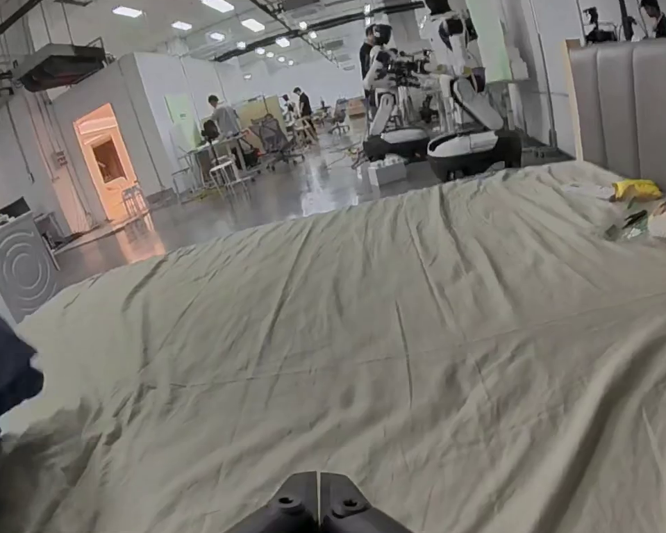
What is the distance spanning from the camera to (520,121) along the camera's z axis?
3980 millimetres

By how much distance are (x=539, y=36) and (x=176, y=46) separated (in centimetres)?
674.2

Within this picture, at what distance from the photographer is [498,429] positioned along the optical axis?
1.084ft

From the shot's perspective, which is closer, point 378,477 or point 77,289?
point 378,477

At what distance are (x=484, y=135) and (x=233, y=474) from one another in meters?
2.967

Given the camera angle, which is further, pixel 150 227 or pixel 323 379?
pixel 150 227

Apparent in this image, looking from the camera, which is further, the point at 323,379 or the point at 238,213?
the point at 238,213

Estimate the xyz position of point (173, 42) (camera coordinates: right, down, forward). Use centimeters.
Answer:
(-310.2, -455.2, 668.9)

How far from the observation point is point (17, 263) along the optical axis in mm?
2227

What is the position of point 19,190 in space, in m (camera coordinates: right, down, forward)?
(-6.154, -1.694, 6.106)

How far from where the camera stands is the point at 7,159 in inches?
232.39

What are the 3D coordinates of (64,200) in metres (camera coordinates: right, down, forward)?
(-5.223, -1.426, 6.535)

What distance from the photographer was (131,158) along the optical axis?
22.168ft

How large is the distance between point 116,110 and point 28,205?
2565 mm

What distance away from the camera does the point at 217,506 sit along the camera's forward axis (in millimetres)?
318

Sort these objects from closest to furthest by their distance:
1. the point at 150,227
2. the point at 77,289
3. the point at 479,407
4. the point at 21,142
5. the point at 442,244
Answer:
the point at 479,407, the point at 442,244, the point at 77,289, the point at 150,227, the point at 21,142

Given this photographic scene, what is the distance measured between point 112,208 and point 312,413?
7.891m

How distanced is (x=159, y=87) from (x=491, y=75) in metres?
5.964

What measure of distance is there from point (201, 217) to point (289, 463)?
471.7 centimetres

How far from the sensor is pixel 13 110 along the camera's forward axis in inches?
226.68

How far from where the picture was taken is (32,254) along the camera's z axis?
236.5cm

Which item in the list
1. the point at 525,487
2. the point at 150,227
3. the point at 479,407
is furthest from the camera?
the point at 150,227

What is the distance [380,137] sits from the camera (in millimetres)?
4035
